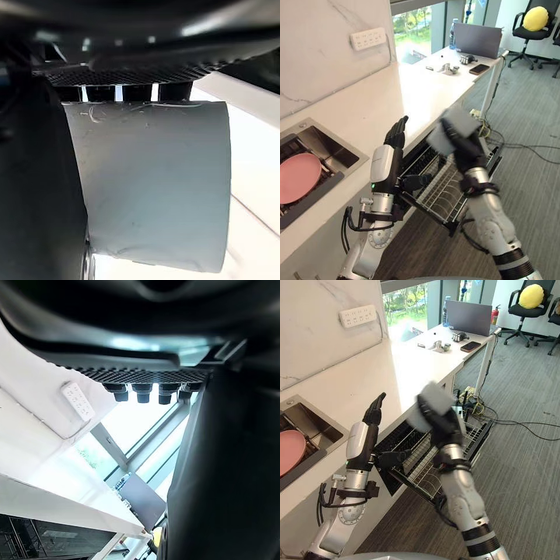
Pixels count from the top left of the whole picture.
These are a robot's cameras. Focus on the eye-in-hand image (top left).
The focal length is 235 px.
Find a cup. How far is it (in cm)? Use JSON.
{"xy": [158, 187], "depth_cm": 8.2}
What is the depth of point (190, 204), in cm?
8.2
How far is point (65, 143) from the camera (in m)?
0.065
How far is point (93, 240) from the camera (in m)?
0.083
